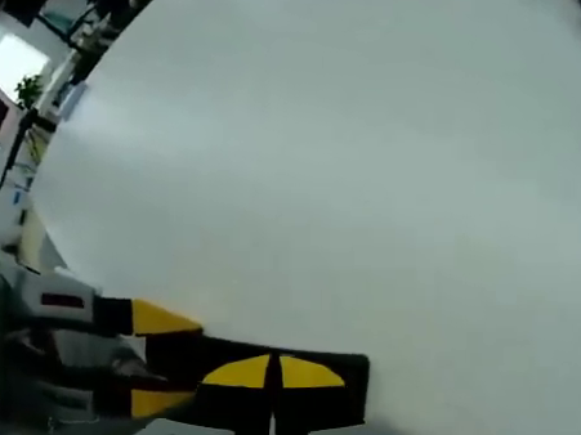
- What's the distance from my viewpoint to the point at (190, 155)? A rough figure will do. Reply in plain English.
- Measured from the camera, the point at (190, 155) is 221 mm away.
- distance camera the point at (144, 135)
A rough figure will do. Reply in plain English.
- The point at (144, 135) appears at a camera distance of 266 mm.
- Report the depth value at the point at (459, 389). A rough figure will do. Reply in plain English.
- From the lens, the point at (459, 389) is about 99 mm away.
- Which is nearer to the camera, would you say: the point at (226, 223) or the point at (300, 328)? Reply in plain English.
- The point at (226, 223) and the point at (300, 328) differ in depth, and the closer of them is the point at (300, 328).
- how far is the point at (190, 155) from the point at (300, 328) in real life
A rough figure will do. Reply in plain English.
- The straight-line distance between the point at (300, 328) and the point at (190, 155) is 168 mm.
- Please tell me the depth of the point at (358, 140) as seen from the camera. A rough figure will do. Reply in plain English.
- The point at (358, 140) sits 165 mm from the camera.
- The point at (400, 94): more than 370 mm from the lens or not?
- No
